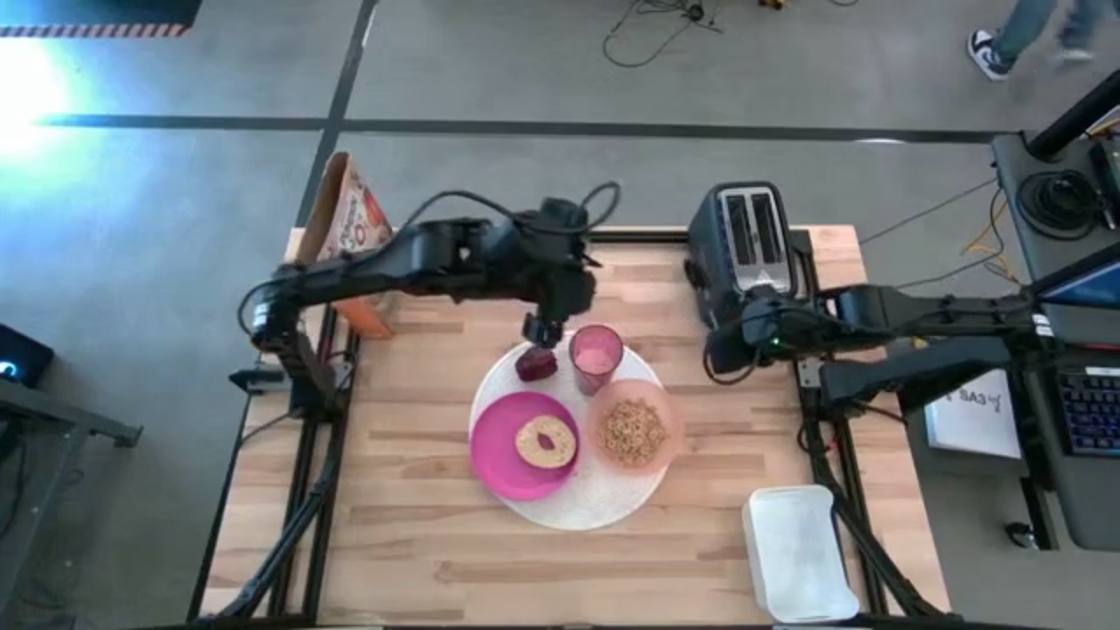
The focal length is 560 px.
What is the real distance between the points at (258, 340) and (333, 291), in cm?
14.7
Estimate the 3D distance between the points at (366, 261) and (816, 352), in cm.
57.2
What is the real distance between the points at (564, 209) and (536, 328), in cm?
15.6
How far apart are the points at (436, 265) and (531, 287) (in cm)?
13.0
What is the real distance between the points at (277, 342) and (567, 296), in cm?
35.5
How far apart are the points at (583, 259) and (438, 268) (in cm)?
16.7
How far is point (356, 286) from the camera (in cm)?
60.8
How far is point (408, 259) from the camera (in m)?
0.59
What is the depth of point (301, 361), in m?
0.79
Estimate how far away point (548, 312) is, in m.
0.72
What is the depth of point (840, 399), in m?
0.90
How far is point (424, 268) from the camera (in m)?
0.57
